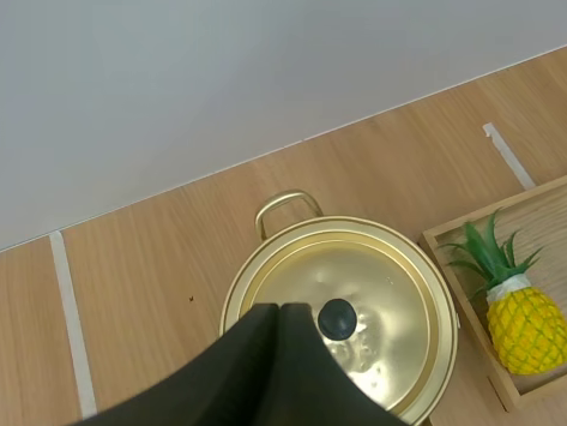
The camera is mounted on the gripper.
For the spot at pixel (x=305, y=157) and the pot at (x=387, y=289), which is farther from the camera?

the spot at pixel (x=305, y=157)

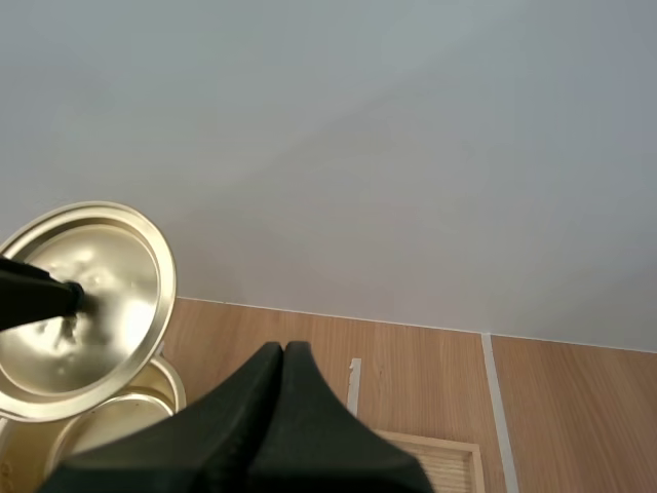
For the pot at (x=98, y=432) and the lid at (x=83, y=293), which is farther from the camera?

the pot

